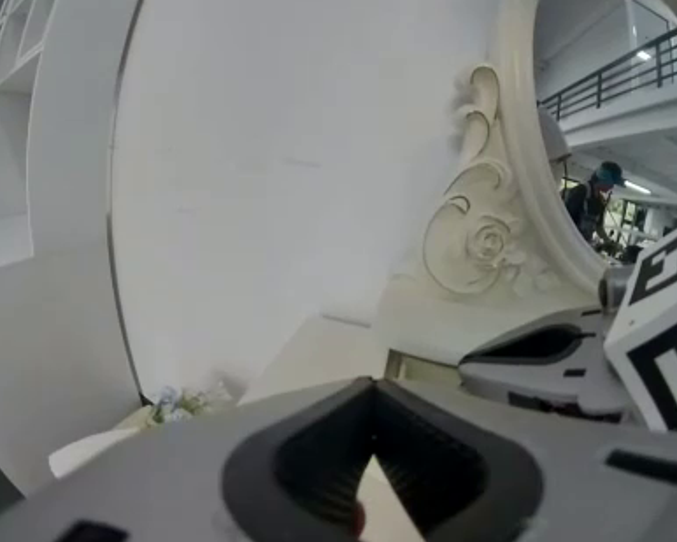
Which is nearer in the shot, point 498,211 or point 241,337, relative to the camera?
point 498,211

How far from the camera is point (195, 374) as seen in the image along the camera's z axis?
0.72 m

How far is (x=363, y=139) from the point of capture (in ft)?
1.32

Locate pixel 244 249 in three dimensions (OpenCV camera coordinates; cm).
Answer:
(-19.4, -4.2, 54.0)

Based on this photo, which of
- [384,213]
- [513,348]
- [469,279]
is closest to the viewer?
[513,348]

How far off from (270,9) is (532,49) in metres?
0.48

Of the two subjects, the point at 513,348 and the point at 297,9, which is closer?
the point at 513,348

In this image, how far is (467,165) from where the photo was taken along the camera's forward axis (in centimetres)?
29.2

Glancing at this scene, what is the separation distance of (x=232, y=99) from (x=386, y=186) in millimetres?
363

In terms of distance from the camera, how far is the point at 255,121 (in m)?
0.46

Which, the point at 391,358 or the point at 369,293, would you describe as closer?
the point at 391,358

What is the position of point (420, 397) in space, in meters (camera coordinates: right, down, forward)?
(0.029, 0.047, 0.091)

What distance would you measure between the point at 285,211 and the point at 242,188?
0.344 ft

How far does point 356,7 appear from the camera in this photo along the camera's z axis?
33.2cm

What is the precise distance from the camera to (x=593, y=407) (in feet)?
0.28

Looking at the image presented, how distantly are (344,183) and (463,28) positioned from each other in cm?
32.5

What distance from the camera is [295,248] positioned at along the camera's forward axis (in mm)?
500

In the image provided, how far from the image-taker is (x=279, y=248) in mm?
512

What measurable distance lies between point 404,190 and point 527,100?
0.22 meters

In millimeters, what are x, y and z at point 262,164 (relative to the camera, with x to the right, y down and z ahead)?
(-148, -200, 476)

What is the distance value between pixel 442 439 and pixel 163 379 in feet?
3.34

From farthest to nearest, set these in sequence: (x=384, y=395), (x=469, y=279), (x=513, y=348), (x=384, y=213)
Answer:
(x=384, y=213)
(x=469, y=279)
(x=513, y=348)
(x=384, y=395)

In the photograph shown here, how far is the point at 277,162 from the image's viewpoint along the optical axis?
1.525 ft
